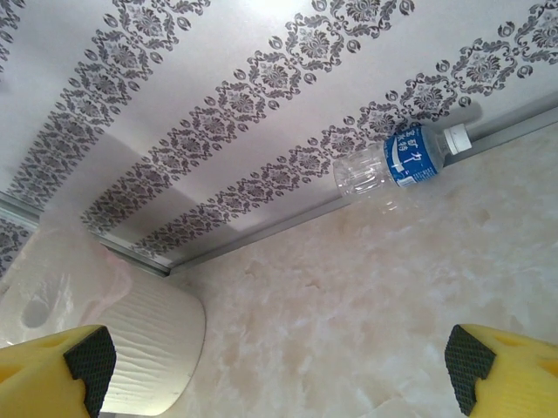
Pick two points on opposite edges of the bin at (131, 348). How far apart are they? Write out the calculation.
Actual size ≈ 31.5 cm
Opposite edges: (12, 266), (189, 379)
Apparent size = √((189 − 12)² + (379 − 266)²) = 210 px
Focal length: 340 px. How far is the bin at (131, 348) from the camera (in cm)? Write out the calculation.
Distance = focal length × actual size / apparent size = 340 × 31.5 / 210 = 51.0 cm
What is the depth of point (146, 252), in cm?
84.2
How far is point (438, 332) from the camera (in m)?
0.326
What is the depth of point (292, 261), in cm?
53.1
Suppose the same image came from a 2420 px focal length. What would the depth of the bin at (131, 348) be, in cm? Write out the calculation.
Distance = focal length × actual size / apparent size = 2420 × 31.5 / 210 = 363.0 cm
